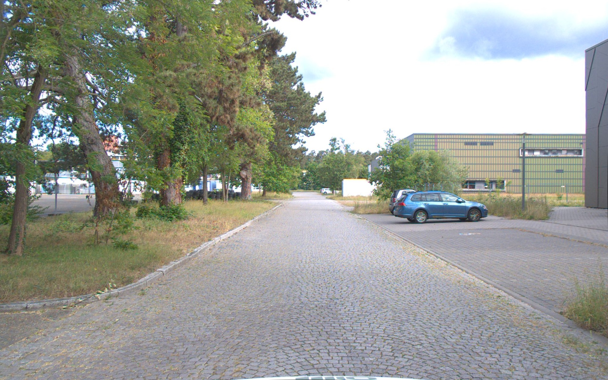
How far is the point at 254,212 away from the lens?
29.9 meters

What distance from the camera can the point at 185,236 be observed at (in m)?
14.3

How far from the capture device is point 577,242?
1506cm

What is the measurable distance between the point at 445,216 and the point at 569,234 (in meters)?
8.11

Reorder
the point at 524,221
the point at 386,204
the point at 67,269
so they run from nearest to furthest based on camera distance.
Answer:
1. the point at 67,269
2. the point at 524,221
3. the point at 386,204

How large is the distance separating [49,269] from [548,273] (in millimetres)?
9099

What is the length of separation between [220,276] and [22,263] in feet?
11.4

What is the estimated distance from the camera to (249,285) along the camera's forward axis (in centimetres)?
845

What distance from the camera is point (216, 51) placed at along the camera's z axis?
8.30m

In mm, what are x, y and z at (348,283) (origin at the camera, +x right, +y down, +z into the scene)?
(650, 1530, 8471)

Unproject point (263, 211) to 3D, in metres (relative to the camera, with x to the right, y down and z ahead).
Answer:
(-3.01, 1.53, 34.21)

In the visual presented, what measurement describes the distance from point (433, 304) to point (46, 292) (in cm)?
546

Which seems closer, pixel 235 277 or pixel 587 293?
pixel 587 293

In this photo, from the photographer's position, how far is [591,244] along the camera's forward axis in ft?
47.4

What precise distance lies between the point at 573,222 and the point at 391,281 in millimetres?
16045

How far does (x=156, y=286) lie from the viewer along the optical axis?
8.87m

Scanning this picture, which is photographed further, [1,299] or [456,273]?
[456,273]

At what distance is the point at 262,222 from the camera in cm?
2564

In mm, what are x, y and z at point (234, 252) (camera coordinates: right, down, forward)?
(-1935, 1613, 13275)

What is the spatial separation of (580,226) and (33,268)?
1877 centimetres

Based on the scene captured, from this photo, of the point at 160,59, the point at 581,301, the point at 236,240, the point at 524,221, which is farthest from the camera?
the point at 524,221

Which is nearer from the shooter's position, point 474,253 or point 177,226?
point 474,253

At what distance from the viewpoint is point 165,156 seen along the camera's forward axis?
18848 mm
